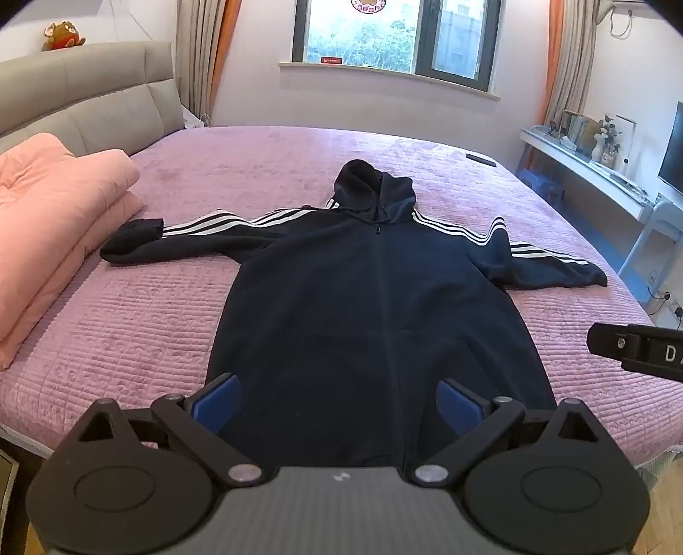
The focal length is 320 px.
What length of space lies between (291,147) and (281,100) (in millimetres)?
1197

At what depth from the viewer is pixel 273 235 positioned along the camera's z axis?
0.650 metres

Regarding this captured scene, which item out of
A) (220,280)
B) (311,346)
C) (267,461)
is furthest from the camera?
(220,280)

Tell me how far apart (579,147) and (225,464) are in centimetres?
278.3

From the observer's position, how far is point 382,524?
0.152 feet

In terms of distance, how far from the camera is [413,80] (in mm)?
1919

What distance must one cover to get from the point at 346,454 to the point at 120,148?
1.513m

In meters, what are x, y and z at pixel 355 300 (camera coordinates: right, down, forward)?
(0.027, 0.001, 0.508)

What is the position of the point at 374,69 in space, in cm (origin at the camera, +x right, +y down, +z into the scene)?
(26.5, -169.1, 188.8)

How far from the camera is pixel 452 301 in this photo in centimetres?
52.2

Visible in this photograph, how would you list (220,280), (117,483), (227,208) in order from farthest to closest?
(227,208) > (220,280) > (117,483)

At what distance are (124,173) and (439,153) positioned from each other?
1383mm

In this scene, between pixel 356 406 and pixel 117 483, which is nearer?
pixel 117 483

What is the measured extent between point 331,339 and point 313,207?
46.2 cm

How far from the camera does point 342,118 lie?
211.8cm

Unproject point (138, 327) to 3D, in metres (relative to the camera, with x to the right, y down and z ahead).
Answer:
(-0.314, 0.044, 0.428)

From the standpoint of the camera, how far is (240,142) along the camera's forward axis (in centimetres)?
130.1

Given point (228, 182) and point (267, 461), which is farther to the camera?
point (228, 182)

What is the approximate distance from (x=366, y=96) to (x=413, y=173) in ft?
4.585

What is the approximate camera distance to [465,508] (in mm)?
49

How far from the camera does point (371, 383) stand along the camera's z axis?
384 mm

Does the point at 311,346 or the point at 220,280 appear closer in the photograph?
the point at 311,346

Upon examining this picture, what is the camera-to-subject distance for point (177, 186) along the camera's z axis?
876mm
